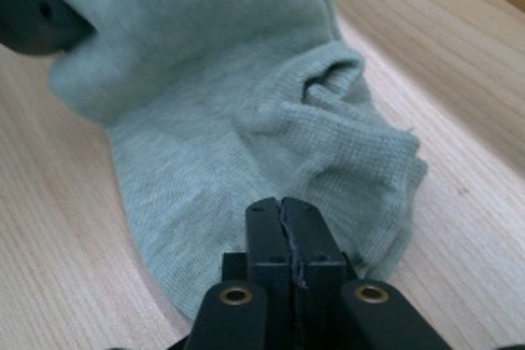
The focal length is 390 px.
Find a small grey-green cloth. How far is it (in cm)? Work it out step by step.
Position in the image: (215, 73)
Opposite edges: (120, 185), (359, 58)
Apparent size = sqrt((359 - 120)^2 + (185 - 58)^2) = 271 px
Real size: about 7.4 cm
Distance = focal length * real size / apparent size = 390 * 7.4 / 271 = 10.6 cm
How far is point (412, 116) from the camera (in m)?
0.123
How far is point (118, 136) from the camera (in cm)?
11.8
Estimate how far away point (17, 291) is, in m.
0.126
